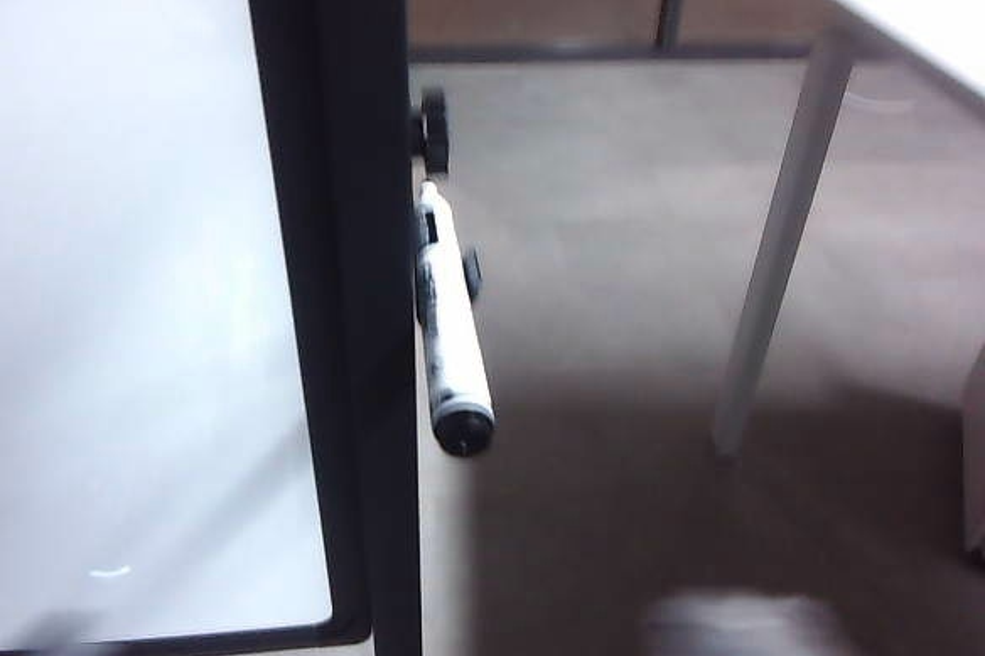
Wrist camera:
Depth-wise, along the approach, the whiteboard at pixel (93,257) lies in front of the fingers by 14 centimetres.
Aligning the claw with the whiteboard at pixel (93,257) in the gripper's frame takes 10 centimetres to the left and 2 centimetres down.
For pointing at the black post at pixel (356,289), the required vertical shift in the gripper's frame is down.
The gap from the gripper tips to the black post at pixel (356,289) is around 13 centimetres.
